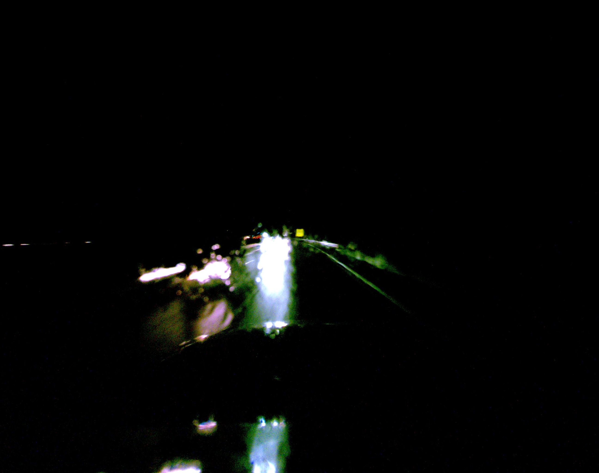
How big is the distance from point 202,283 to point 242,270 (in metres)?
2.06

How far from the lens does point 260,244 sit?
7748 cm

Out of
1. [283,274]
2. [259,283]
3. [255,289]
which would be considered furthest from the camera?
[283,274]

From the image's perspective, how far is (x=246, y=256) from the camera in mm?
9309

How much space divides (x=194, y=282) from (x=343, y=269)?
6.40 metres

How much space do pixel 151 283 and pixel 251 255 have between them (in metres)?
3.88

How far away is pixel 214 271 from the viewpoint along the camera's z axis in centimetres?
705

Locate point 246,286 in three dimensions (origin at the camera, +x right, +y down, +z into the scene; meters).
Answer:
(-1.80, 1.59, 7.10)

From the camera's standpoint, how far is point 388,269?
7.98 metres

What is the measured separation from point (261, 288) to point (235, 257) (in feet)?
5.81

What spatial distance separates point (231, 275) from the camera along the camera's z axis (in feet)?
24.1

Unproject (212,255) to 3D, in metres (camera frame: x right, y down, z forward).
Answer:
(-3.03, 0.66, 7.46)

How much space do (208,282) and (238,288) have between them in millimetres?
929

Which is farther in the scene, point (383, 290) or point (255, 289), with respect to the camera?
point (255, 289)

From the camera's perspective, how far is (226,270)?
717cm

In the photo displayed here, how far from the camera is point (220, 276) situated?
702 cm

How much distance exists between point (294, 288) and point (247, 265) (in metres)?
3.63

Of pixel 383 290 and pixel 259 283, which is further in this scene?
pixel 259 283

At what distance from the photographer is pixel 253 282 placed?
7.65 meters

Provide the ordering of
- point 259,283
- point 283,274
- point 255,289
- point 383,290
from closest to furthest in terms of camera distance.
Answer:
point 383,290 → point 255,289 → point 259,283 → point 283,274

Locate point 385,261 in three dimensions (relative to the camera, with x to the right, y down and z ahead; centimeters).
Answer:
(304, 96, 831)

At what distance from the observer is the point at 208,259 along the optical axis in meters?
7.28

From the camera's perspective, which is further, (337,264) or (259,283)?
(337,264)
